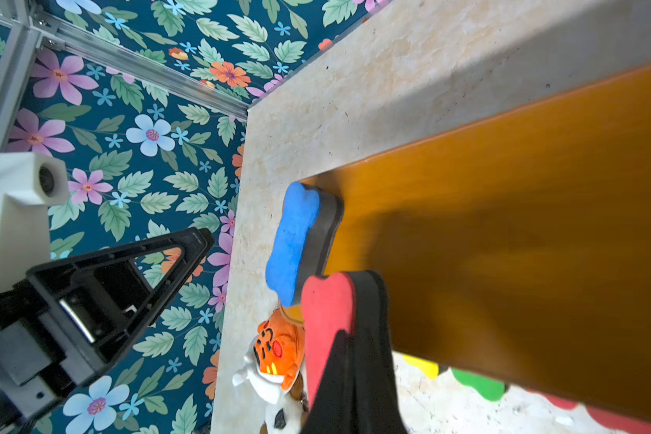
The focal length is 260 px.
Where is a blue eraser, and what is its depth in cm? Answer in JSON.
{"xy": [311, 209], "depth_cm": 15.8}
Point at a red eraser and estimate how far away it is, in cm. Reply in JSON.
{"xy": [327, 293], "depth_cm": 9.9}
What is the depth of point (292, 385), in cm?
36.5
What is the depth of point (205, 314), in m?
0.646
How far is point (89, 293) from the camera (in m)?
0.147
